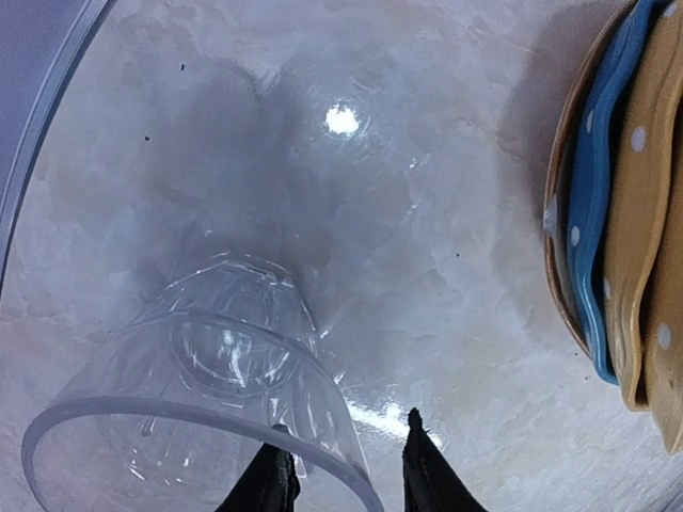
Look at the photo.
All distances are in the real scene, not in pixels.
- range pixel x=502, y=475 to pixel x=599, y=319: 15.6 centimeters.
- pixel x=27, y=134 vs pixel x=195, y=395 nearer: Pixel x=27, y=134.
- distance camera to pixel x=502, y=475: 20.4 centimeters.
